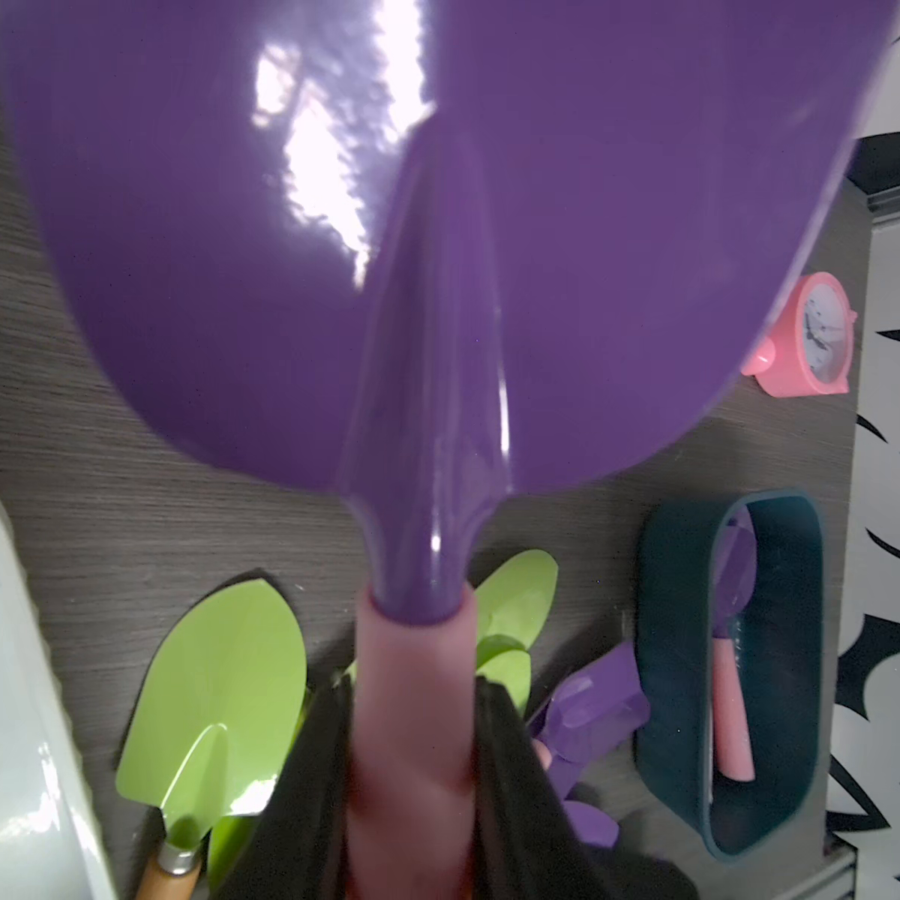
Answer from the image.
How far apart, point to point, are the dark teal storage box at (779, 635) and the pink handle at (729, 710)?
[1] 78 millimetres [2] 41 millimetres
1

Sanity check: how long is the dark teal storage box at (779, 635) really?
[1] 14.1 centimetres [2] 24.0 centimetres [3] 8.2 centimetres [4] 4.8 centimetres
2

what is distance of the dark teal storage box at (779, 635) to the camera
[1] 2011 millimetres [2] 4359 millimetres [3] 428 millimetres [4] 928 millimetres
3

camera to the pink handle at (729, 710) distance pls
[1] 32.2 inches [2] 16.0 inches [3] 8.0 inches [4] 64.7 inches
2

